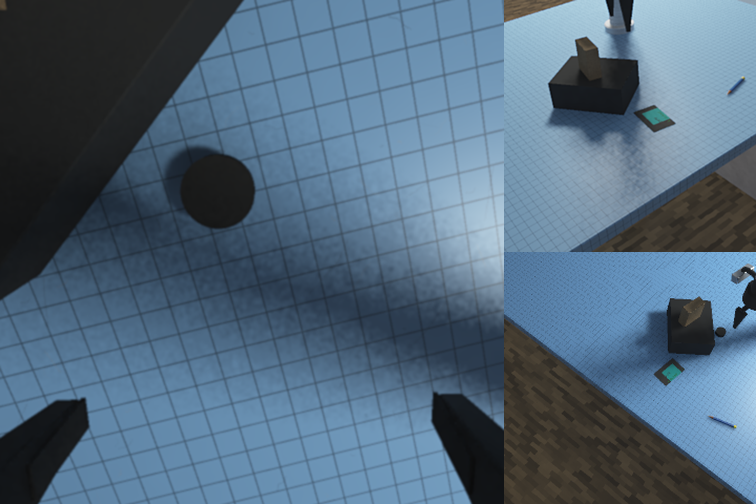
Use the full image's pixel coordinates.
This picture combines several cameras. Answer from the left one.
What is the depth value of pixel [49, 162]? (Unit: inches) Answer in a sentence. From where the picture was taken, pixel [49, 162] is about 6.2 in away.
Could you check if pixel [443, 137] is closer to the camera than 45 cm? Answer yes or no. yes
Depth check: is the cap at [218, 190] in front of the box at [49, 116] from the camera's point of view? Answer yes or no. no
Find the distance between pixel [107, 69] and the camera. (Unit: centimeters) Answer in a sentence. Along the camera's viewing axis, pixel [107, 69] is 14.9 cm out.
